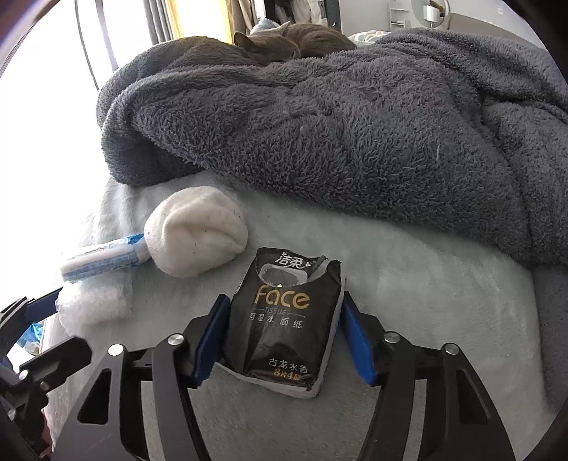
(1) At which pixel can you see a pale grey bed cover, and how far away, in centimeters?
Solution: (443, 301), 10.5 centimetres
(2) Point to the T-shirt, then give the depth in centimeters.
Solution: I can't spot any T-shirt.
